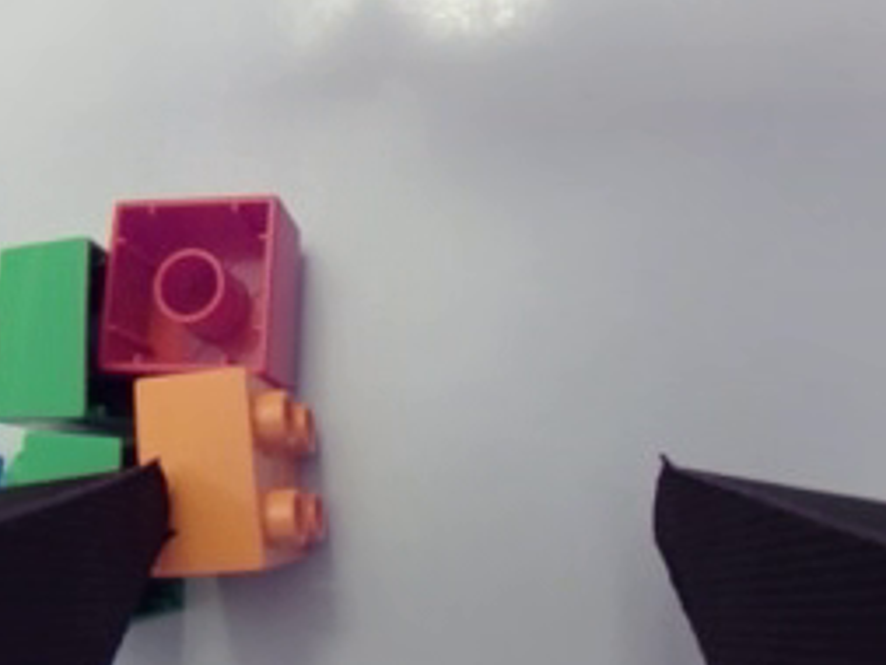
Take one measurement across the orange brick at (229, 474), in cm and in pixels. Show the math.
True size: about 3.1 cm
Endpoints: (218, 369), (240, 571)
Size in pixels = sqrt((240 - 218)^2 + (571 - 369)^2) = 203 px
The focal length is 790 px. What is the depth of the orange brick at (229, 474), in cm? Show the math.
Distance from the camera = focal length * true size / size in pixels = 790 * 3.1 / 203 = 12.1 cm
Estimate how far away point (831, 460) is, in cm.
13.7
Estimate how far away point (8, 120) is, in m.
0.174
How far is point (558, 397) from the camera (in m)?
0.145
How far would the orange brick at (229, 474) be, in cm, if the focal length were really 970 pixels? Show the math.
Distance from the camera = focal length * true size / size in pixels = 970 * 3.1 / 203 = 14.8 cm
